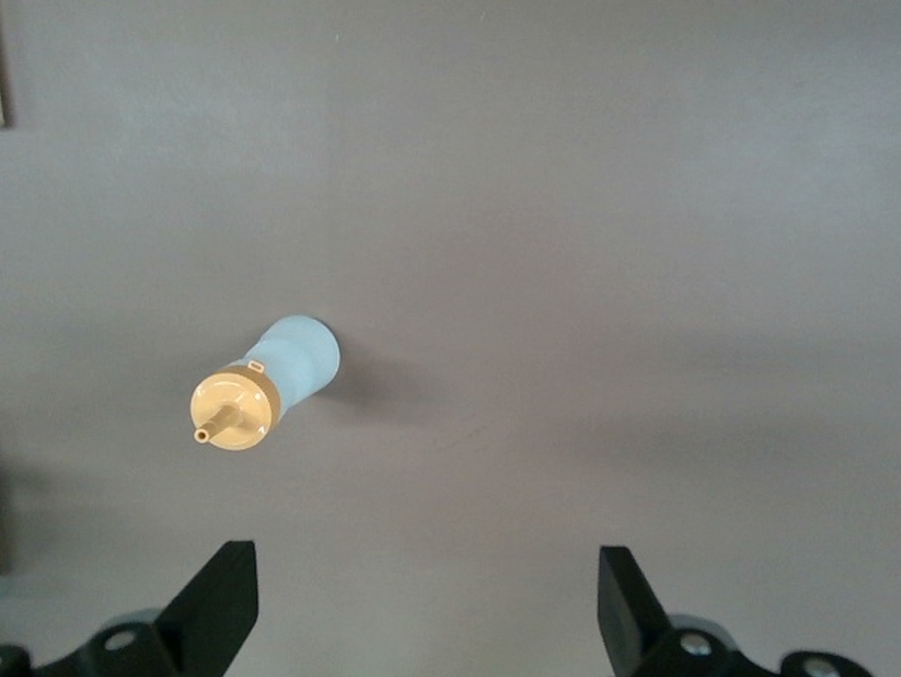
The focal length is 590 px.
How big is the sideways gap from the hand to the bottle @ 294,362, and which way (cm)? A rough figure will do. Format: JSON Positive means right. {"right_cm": -11}
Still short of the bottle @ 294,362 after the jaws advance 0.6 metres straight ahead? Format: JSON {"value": false}
